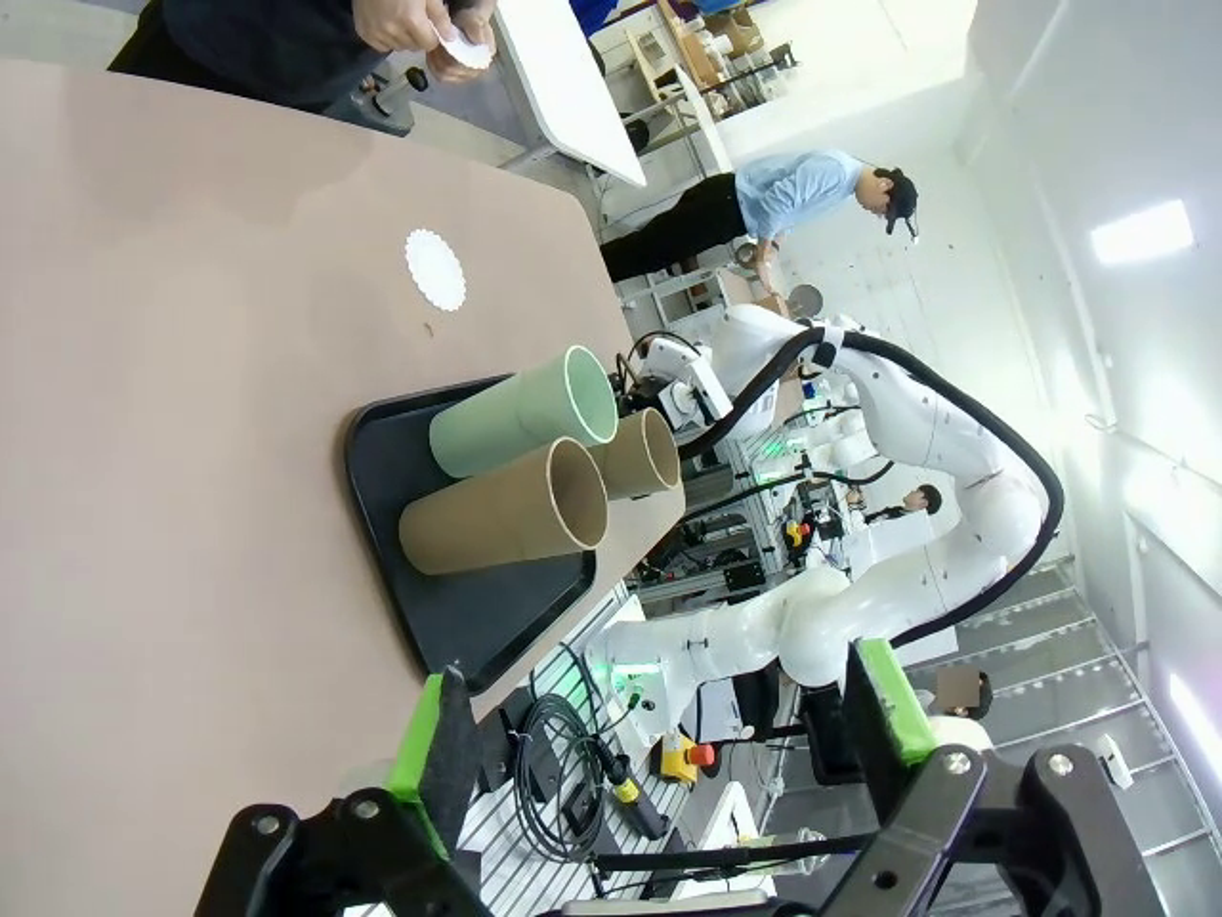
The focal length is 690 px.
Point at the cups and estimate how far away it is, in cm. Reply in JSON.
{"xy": [524, 419], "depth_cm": 57.5}
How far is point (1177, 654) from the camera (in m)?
3.239
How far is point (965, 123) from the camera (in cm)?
428.2
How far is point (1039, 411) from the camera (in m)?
4.888
